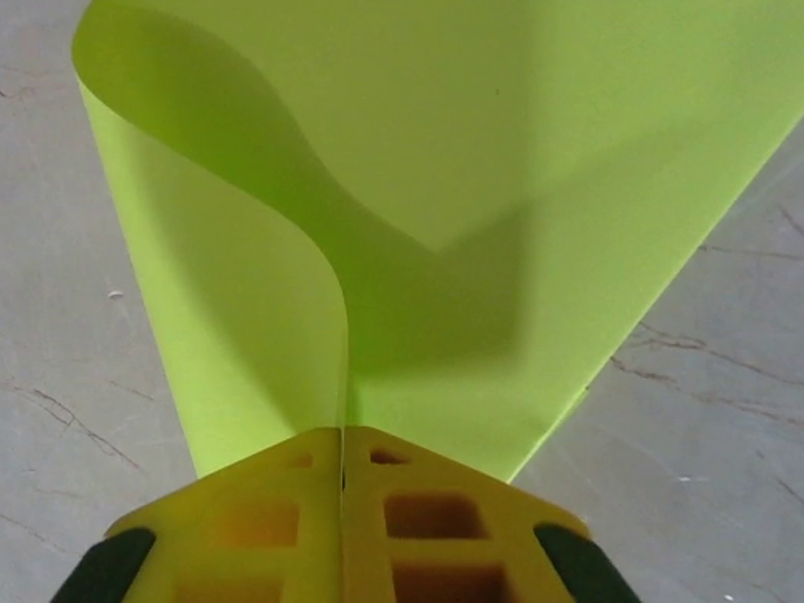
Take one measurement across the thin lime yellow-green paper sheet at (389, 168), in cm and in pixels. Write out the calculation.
Actual size: about 10.0 cm
Endpoints: (106, 168), (756, 168)
Size in the image = 756 - 106 = 650 px
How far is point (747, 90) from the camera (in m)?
0.066
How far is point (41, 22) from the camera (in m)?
0.114
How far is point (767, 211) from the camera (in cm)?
6.9
